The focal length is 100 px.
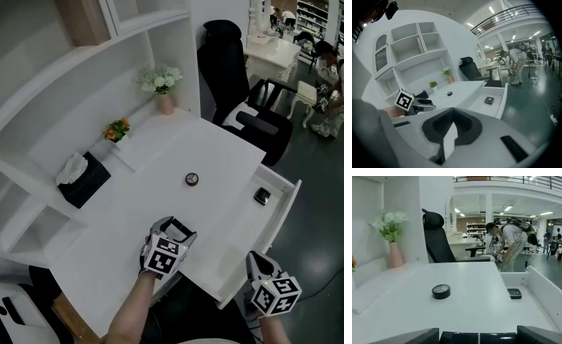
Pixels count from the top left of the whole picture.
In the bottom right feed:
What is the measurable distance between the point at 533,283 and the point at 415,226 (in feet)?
2.167

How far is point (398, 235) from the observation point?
51.9cm

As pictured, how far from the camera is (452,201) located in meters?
1.996

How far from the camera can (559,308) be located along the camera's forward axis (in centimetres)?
20.7

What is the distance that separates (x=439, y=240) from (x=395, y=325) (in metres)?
0.957

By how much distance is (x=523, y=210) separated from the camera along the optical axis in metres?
4.079

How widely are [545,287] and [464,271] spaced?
0.339m

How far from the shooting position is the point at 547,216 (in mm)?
3807

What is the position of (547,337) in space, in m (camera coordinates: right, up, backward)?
(0.068, -0.059, -0.047)

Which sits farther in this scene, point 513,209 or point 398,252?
point 513,209

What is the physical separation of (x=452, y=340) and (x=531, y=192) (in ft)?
16.589

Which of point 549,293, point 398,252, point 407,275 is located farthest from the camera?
point 398,252

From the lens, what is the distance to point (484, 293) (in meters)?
0.253

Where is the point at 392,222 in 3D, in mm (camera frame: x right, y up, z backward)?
(-291, 173, -447)

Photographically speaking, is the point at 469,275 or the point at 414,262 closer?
the point at 469,275

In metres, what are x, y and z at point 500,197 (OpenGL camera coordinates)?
(1.679, 2.657, -3.856)

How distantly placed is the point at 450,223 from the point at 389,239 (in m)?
1.434

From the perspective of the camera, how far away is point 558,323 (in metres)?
0.192

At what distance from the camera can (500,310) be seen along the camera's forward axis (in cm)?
18.2

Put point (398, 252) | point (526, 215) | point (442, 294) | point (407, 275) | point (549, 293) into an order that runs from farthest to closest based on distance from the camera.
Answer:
1. point (526, 215)
2. point (398, 252)
3. point (407, 275)
4. point (549, 293)
5. point (442, 294)

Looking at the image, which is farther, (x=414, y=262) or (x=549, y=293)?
(x=414, y=262)

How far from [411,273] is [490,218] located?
4.165 m

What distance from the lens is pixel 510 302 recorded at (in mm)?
198
